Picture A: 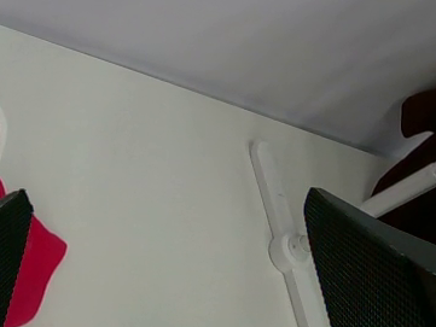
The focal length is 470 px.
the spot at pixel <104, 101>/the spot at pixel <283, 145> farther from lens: The spot at pixel <283, 145>.
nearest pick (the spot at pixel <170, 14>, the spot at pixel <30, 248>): The spot at pixel <30, 248>.
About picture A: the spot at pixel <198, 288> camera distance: 611 mm.
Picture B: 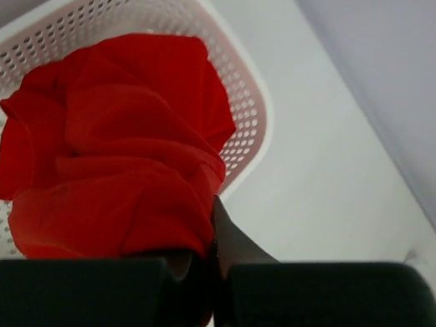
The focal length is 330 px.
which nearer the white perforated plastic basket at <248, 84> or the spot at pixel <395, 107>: The white perforated plastic basket at <248, 84>.
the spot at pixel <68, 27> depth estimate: 311 mm.
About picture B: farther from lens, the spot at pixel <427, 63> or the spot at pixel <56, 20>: The spot at pixel <427, 63>.
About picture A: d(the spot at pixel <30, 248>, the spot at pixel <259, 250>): 322 mm.
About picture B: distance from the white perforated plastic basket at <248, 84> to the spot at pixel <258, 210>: 180 mm.
